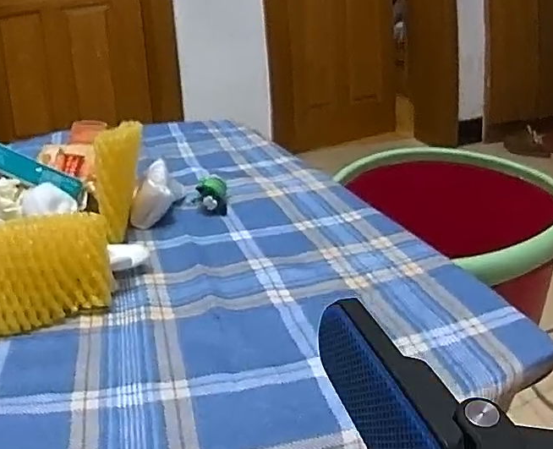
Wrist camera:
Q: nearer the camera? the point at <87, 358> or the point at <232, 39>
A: The point at <87, 358>.
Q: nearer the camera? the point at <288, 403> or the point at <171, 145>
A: The point at <288, 403>.
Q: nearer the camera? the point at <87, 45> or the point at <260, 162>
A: The point at <260, 162>.
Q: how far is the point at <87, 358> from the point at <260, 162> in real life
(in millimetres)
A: 323 mm.
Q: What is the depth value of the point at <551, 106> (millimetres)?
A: 2579 mm.
